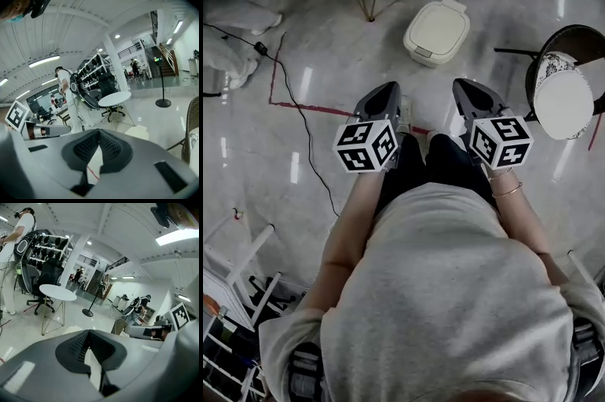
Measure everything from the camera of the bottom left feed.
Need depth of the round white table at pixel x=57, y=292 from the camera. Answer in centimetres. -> 57.0 centimetres
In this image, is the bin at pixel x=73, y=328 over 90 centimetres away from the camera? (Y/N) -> N
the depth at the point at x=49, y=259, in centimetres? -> 79.8 centimetres
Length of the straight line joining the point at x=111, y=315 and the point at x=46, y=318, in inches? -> 94.8 inches
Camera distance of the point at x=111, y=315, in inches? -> 104.7 inches
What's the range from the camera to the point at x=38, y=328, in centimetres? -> 55.9 centimetres
